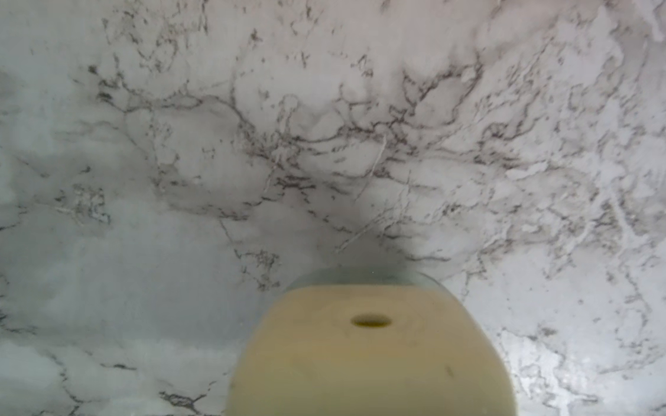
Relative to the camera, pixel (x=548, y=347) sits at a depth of 6 inches.
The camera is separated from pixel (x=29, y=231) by 6 inches.
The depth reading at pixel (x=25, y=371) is 6 inches.
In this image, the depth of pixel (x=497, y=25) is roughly 6 inches.
